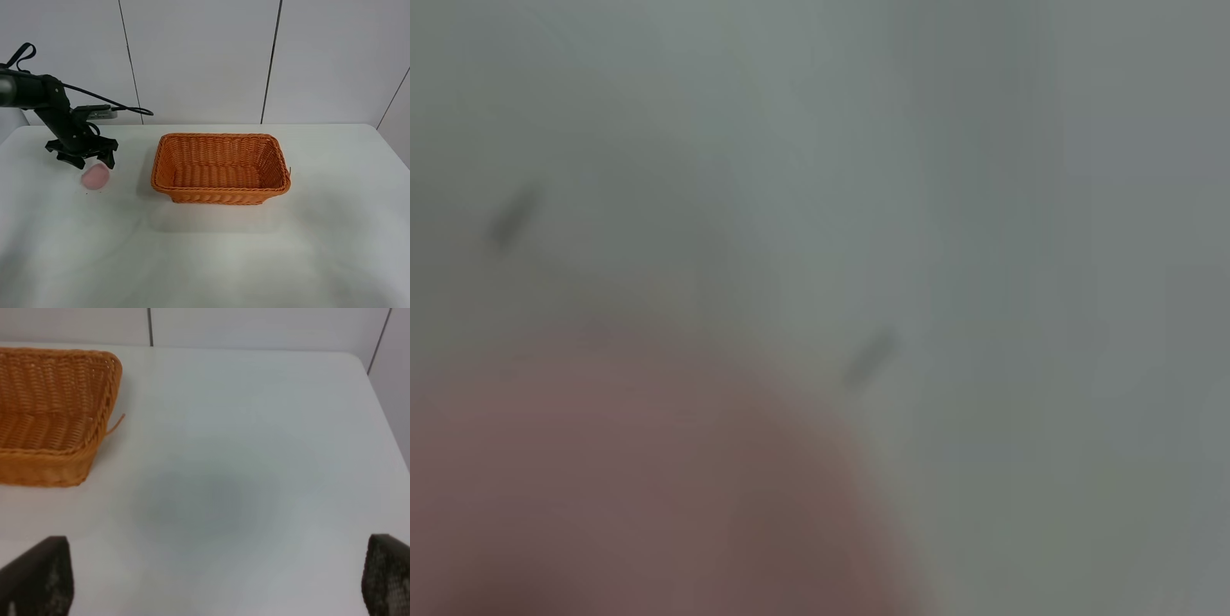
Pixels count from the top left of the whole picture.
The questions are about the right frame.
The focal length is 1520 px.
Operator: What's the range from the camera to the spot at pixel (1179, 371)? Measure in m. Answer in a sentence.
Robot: The distance between the lens and the spot at pixel (1179, 371) is 0.165 m.
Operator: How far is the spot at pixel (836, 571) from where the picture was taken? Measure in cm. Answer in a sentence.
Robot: From where the picture was taken, the spot at pixel (836, 571) is about 16.1 cm away.
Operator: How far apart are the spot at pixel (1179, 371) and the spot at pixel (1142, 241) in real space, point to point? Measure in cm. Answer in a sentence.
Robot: A straight line from the spot at pixel (1179, 371) to the spot at pixel (1142, 241) would be 1.5 cm long.
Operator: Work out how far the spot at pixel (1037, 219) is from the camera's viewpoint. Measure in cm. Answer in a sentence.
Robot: The z-distance from the camera to the spot at pixel (1037, 219) is 15.9 cm.
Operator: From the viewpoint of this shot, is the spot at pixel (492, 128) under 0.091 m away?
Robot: no
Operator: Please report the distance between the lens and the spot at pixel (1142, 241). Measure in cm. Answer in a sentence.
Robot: The spot at pixel (1142, 241) is at a depth of 16.2 cm.
